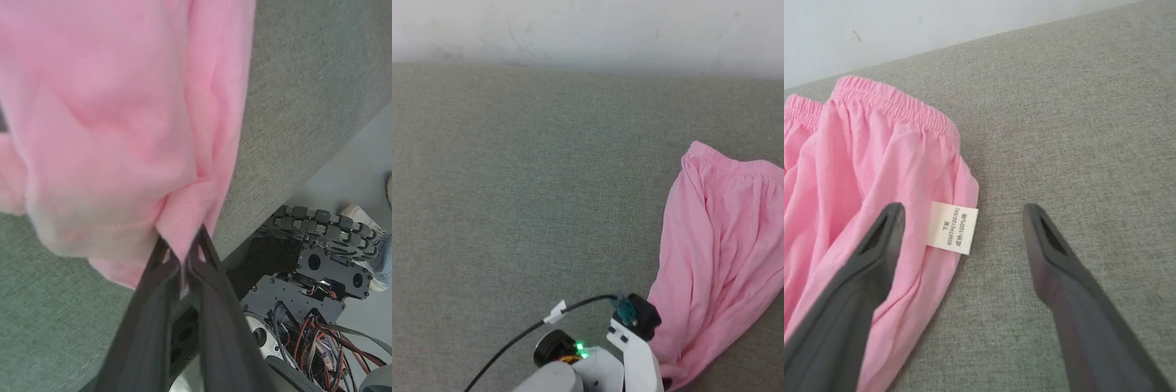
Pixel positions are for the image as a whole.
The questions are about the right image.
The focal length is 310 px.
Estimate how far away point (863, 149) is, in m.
0.167
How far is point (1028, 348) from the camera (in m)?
0.137
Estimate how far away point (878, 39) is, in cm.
48.8
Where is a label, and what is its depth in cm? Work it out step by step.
Location: (952, 227)
Edge pixels: (948, 250), (955, 205)
Size in the image = √((955 - 948)² + (250 - 205)²) = 46 px
True size ≈ 2.3 cm
Depth = focal length × true size / size in the image = 310 × 2.3 / 46 = 15.5 cm
